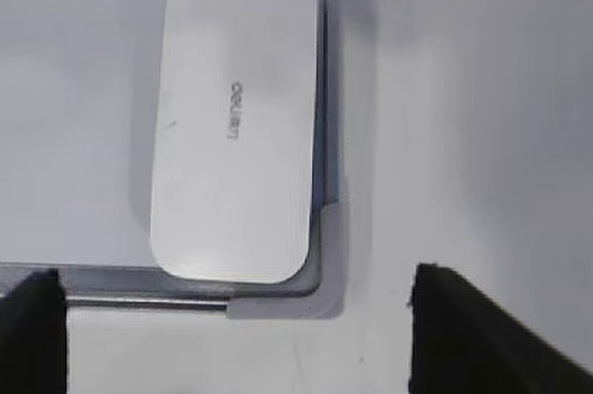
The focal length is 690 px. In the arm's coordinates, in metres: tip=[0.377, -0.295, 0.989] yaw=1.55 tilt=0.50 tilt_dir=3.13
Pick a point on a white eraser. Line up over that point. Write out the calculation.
White eraser: pixel (231, 184)
Where the gripper would land: (230, 263)
Error right in the picture ≈ 0.000 m
Error up in the picture ≈ 0.029 m
Picture right, in the arm's axes = (cos(yaw), sin(yaw)) = (cos(1.55), sin(1.55)) = (0.021, 1.000)
Picture up, in the arm's axes = (-sin(yaw), cos(yaw)) = (-1.000, 0.021)
Move = error right * picture right + error up * picture up = 0.000 * (0.021, 1.000) + 0.029 * (-1.000, 0.021) = (-0.029, 0.001) m
Target = tip + move = (0.377, -0.295) + (-0.029, 0.001) = (0.348, -0.294) m
Distance to move = sqrt((-0.029)^2 + 0.001^2) = 0.029 m
Lined up before the move (within 0.02 m)? 0.029 >= 0.02, so no
